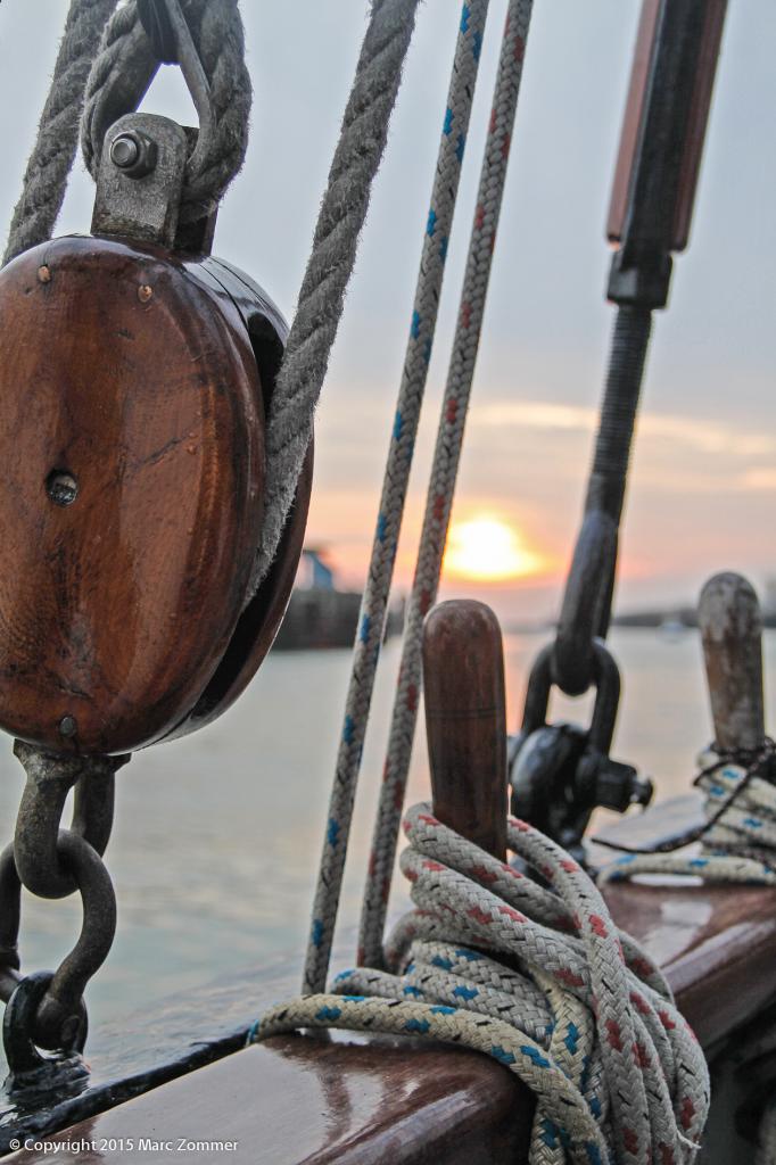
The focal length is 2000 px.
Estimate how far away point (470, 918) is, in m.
0.94
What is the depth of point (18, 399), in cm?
84.7
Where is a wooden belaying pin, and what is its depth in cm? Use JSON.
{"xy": [468, 720], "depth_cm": 94.4}
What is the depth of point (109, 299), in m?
0.84
